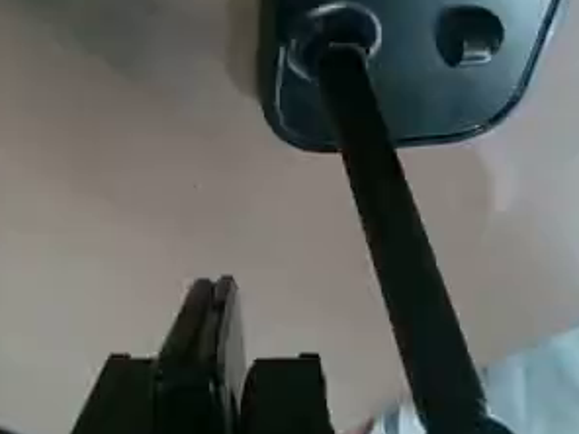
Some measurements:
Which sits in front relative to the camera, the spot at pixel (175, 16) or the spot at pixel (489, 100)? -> The spot at pixel (175, 16).
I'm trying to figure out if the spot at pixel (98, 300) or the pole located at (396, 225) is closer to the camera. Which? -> The pole located at (396, 225).
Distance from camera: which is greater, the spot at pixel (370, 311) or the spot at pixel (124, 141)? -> The spot at pixel (370, 311).
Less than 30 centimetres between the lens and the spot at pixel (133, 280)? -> Nope.
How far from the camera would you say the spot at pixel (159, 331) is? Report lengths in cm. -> About 48.2 centimetres.
